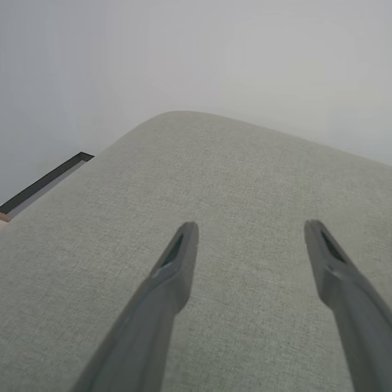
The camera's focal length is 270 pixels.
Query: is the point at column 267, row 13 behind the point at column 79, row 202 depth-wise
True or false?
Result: true
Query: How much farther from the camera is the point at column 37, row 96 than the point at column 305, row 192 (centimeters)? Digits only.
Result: 45.5
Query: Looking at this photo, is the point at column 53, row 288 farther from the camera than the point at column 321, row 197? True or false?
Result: false
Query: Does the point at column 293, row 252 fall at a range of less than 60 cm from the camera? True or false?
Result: true
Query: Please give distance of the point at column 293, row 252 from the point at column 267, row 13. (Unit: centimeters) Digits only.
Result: 47.3
